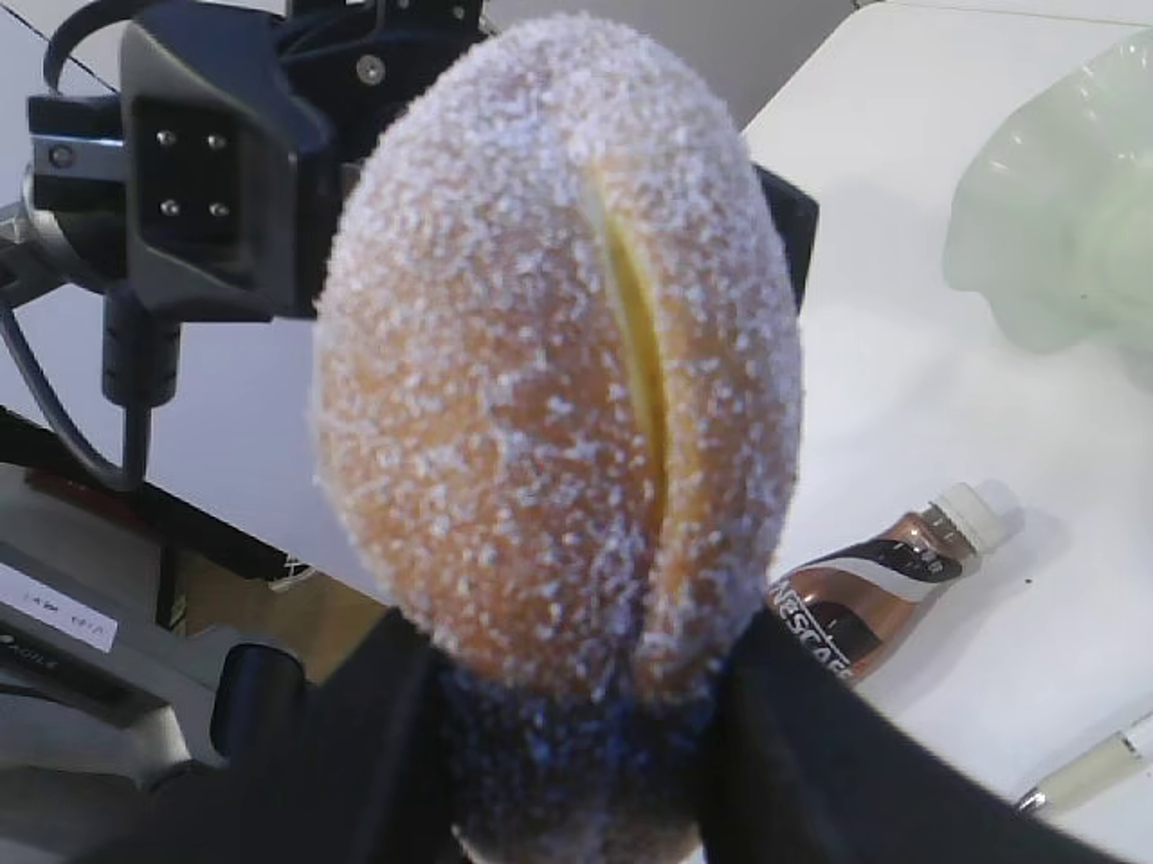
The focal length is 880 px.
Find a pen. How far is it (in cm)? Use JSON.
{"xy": [1119, 756], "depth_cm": 35.0}
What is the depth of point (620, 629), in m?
0.084
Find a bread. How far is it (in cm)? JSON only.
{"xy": [559, 377], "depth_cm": 8.4}
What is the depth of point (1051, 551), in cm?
42.4
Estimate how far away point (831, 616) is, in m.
0.426
